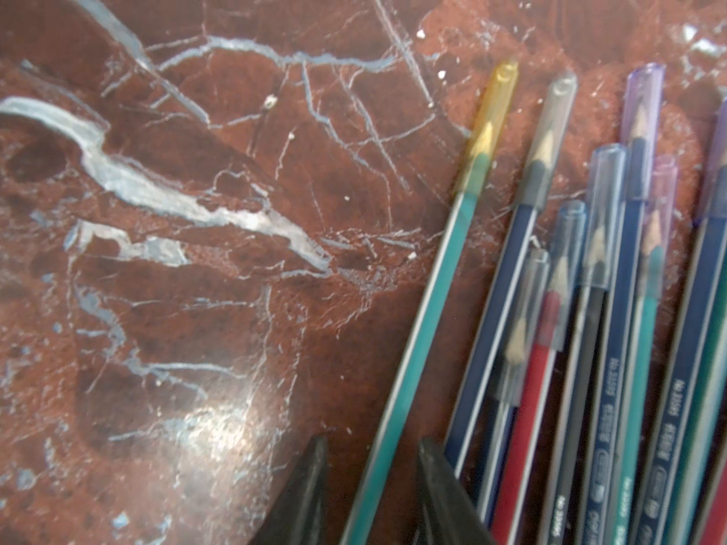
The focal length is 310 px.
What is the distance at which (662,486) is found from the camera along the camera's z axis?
96mm

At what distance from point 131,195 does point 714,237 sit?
7.70 inches

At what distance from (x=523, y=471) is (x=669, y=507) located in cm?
5.2

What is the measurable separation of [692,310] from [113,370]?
191 millimetres

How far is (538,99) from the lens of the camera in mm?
111

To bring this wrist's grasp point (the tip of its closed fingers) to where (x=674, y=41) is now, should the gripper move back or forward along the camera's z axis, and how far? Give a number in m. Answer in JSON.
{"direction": "forward", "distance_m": 0.021}

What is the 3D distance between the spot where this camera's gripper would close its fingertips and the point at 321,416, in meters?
0.019

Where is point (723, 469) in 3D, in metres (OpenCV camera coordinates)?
(0.121, 0.061, 0.099)

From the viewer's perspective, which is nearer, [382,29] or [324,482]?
[324,482]

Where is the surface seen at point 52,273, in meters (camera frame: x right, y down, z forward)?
(-0.096, 0.000, 0.096)

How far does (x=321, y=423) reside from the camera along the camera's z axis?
98 mm

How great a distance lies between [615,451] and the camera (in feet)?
0.316

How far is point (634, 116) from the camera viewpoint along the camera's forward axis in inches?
4.17

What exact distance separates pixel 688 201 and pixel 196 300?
17.8cm

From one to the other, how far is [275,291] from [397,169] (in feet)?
0.184

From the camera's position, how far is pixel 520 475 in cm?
9.3

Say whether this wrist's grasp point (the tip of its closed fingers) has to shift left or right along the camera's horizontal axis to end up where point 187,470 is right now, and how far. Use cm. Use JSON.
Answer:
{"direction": "left", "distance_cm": 5.7}

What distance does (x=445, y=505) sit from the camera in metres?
0.066

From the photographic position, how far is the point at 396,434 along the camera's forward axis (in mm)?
98

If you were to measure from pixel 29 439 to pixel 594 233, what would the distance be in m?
0.186

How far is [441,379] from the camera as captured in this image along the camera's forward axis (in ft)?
0.333

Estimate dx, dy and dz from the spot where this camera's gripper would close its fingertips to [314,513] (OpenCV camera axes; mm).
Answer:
(-15, 6, -17)

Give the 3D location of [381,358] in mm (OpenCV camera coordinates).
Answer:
(6, 26, 101)
